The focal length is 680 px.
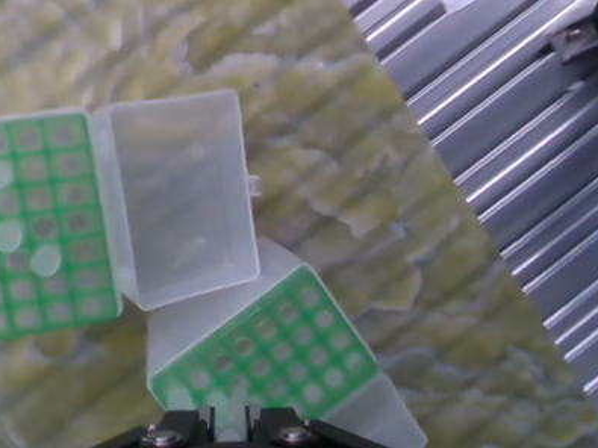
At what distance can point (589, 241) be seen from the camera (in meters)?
0.631

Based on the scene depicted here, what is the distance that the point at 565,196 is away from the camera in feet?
2.023

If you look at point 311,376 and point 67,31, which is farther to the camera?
point 67,31

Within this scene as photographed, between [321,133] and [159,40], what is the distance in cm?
14.4

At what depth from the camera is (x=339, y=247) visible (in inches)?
22.31

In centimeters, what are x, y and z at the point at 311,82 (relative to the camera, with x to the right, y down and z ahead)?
(0.9, -11.1, 53.8)

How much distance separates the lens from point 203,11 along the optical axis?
507 mm

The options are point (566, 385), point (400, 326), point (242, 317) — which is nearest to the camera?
point (242, 317)

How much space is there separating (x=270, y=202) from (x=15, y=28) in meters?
0.227

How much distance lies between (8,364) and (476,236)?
0.395 m

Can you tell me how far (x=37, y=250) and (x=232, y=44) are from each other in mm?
232

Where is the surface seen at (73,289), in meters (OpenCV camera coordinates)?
(-0.129, 0.038, 0.382)

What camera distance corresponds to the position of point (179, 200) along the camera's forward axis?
20.57 inches

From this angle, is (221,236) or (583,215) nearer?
(221,236)

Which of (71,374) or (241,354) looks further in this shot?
(71,374)

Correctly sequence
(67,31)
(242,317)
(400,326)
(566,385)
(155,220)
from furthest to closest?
(566,385)
(400,326)
(155,220)
(67,31)
(242,317)

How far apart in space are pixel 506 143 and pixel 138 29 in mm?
316

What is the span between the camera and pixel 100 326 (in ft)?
1.723

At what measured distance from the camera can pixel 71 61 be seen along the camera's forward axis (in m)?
0.488

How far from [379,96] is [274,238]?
0.462 ft

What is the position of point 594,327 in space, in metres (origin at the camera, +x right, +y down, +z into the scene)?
(0.266, 0.094, 0.647)

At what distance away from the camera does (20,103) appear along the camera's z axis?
483 mm

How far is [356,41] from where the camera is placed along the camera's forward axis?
0.542 m
